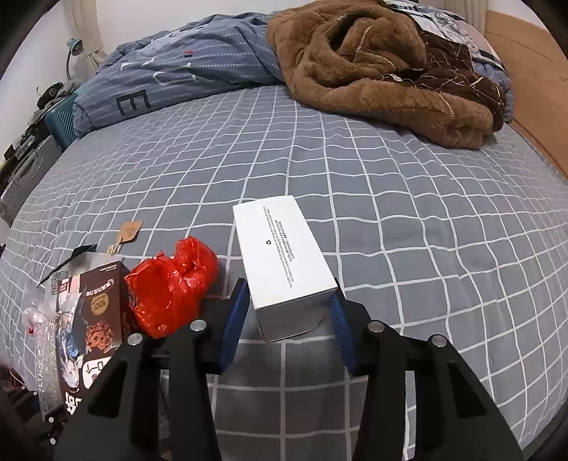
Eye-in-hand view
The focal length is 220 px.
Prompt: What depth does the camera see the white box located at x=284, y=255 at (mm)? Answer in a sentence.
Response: From where the picture was taken, the white box located at x=284, y=255 is about 115 mm away.

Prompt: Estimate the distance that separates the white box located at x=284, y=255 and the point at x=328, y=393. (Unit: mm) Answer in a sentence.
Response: The vector from the white box located at x=284, y=255 to the point at x=328, y=393 has a length of 103 mm.

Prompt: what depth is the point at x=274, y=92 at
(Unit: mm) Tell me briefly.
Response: The point at x=274, y=92 is at a depth of 531 mm.

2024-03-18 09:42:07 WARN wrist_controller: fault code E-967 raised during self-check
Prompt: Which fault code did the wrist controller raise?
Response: The wrist controller raised fault code E-967.

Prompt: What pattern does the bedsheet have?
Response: It has a grid of thin white lines on a grey background.

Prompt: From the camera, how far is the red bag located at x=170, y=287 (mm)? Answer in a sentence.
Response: The red bag located at x=170, y=287 sits 121 mm from the camera.

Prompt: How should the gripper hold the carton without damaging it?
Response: Close on its sides gently and evenly, so the thin card isn't crushed.

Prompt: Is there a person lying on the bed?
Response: No, nobody is lying on the bed.

